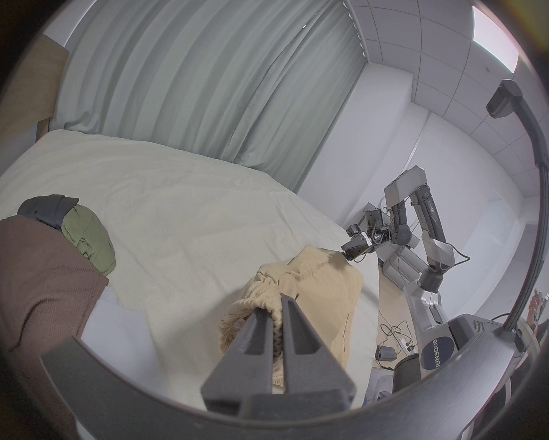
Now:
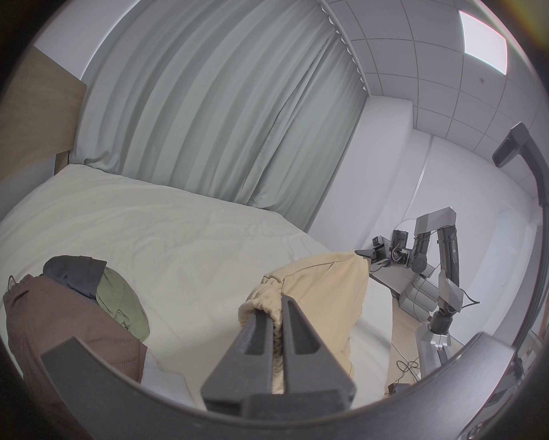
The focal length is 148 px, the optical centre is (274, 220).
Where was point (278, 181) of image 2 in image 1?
[266, 139]
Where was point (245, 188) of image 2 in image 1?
[231, 144]
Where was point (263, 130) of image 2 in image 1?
[252, 84]
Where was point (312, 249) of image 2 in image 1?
[300, 205]
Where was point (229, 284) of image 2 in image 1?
[209, 223]
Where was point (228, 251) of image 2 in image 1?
[210, 195]
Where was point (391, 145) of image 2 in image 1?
[386, 114]
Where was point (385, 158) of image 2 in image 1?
[379, 126]
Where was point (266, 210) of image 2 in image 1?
[254, 170]
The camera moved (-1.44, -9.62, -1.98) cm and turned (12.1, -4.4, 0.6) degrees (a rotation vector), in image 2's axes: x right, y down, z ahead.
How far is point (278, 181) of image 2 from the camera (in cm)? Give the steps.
In image 1: (266, 139)
Lens distortion: too large to triangulate
Depth by eye ~ 157.8 cm
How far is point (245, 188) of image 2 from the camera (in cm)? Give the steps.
In image 1: (231, 144)
Lens distortion: too large to triangulate
Depth by eye ~ 137.8 cm
